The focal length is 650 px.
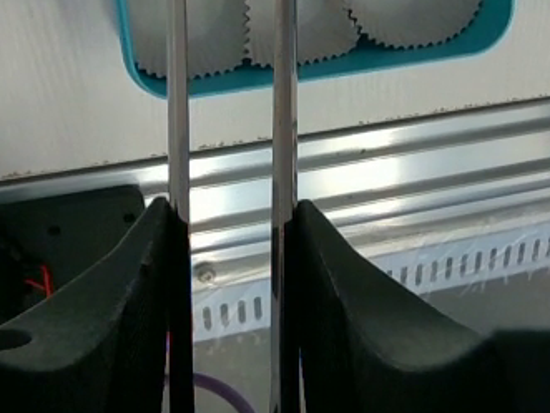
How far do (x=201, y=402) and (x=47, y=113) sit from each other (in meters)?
0.224

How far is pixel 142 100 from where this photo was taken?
33.6cm

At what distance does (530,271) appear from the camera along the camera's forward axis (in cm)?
47.3

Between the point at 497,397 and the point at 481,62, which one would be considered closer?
the point at 497,397

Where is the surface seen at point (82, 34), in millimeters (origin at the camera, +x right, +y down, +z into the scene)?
(-95, -85, 310)

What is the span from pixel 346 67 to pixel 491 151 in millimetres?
147

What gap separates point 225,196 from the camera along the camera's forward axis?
377mm

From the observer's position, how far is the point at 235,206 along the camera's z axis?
38.2 cm

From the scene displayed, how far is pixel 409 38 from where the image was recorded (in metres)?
0.328

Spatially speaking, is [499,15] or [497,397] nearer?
[497,397]

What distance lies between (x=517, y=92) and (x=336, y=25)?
0.146 m

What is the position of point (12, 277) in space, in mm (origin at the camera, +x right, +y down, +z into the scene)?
(-134, 36, 333)

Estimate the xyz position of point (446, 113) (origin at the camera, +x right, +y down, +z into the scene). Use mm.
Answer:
(102, -56, 392)

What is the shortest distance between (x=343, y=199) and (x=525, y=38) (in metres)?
0.144

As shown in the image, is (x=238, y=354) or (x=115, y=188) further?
(x=238, y=354)

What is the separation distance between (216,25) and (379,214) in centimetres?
17.5

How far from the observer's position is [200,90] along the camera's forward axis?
11.73 inches

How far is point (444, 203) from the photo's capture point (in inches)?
16.67

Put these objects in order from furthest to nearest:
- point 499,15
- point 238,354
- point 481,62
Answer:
1. point 238,354
2. point 481,62
3. point 499,15

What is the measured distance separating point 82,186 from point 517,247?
0.294 m

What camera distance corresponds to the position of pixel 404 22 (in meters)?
0.325

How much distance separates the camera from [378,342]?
76 mm

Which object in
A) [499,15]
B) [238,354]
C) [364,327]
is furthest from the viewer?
[238,354]
